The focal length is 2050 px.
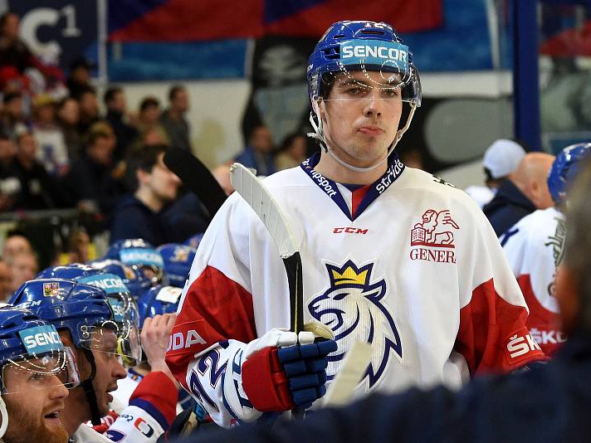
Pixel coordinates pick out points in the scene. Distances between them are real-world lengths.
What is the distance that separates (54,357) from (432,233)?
1.06 meters

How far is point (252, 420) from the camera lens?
4.42 meters

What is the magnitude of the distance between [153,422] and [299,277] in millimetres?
1639

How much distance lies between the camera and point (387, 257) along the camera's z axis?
4.64m

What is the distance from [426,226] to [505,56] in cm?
868

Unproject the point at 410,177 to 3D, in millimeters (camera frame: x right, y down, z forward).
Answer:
(277, -105, 4945)

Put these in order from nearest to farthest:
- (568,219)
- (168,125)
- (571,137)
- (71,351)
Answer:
(568,219), (71,351), (571,137), (168,125)

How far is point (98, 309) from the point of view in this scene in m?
6.02

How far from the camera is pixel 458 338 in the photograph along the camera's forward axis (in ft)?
15.6

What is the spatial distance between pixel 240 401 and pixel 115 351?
5.77ft

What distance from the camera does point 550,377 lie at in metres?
2.20

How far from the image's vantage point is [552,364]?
2.22 metres

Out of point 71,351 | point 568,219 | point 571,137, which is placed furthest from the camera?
point 571,137

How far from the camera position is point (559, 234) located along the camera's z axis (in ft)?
27.1

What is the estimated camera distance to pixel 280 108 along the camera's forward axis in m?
20.0

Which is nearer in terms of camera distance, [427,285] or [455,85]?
[427,285]

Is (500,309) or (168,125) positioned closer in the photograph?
(500,309)

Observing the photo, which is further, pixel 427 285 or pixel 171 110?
pixel 171 110

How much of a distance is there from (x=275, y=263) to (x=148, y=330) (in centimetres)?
158

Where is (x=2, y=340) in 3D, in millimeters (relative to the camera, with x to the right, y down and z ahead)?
(-712, 289, 4976)

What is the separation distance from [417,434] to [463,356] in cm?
256

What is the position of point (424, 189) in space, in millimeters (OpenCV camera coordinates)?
(306, -76, 4866)

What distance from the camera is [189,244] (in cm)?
972
